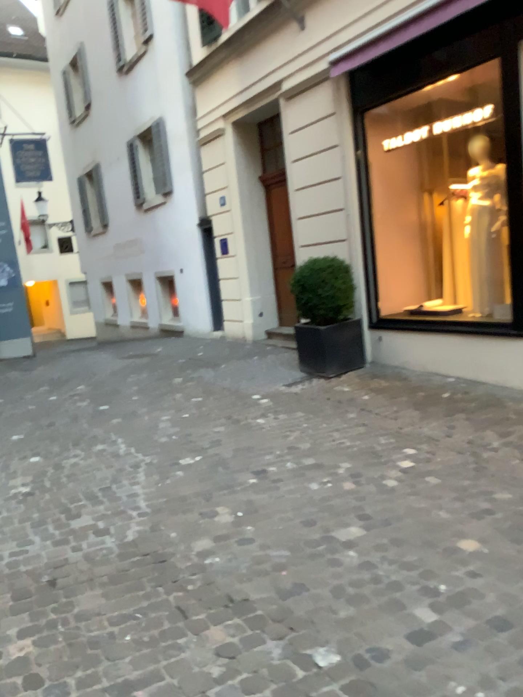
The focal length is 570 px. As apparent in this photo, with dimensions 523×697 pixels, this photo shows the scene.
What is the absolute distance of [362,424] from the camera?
494 cm

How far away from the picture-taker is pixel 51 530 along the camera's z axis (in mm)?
3156

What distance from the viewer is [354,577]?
2.59 metres

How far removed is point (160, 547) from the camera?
2.93 metres

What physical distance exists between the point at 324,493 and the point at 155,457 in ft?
4.65

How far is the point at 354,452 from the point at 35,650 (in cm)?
263

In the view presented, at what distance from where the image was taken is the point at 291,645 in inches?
84.6

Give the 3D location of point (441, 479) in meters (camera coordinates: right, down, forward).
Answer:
(1.17, 0.89, 3.69)

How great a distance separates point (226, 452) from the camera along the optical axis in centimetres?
438

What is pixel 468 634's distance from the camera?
2184 millimetres

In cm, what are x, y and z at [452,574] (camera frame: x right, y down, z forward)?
(87, 106, 259)

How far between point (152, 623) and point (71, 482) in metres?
1.77

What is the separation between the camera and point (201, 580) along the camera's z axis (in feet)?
8.59

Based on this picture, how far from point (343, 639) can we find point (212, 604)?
0.58 m

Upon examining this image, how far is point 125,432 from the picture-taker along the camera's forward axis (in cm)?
498

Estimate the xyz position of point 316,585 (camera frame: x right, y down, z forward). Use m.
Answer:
(0.25, 1.09, 2.54)
